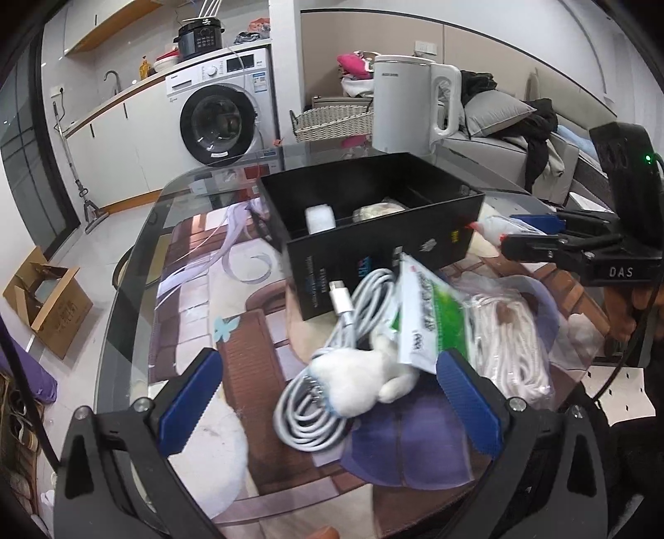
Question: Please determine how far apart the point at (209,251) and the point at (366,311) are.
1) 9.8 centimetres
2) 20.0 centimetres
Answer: 2) 20.0 centimetres

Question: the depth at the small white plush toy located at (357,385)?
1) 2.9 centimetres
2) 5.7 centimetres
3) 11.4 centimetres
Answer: 3) 11.4 centimetres

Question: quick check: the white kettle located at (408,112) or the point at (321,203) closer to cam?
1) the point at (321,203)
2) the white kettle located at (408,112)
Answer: 1) the point at (321,203)

